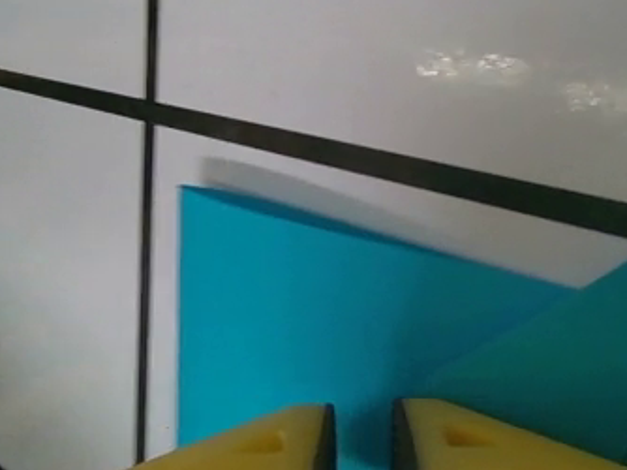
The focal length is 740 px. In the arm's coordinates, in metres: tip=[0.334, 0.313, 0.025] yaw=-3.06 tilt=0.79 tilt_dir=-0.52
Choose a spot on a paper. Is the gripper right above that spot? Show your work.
Paper: at (312, 311)
Going straight down, the gripper lands at: (396, 423)
Error right in the picture ~ -0.014 m
Error up in the picture ~ 0.013 m
Picture right, in the arm's axes = (cos(yaw), sin(yaw)) = (cos(-3.06), sin(-3.06)) = (-0.997, -0.082)
Picture up, in the arm's axes = (-sin(yaw), cos(yaw)) = (0.082, -0.997)
Move = error right * picture right + error up * picture up = -0.014 * (-0.997, -0.082) + 0.013 * (0.082, -0.997) = (0.015, -0.012) m
New position = tip + move = (0.334, 0.313) + (0.015, -0.012) = (0.349, 0.301) m
Distance to move = sqrt(0.015**2 + (-0.012)**2) = 0.019 m
Lined up (within 0.02 m)? 0.019 < 0.02, so yes
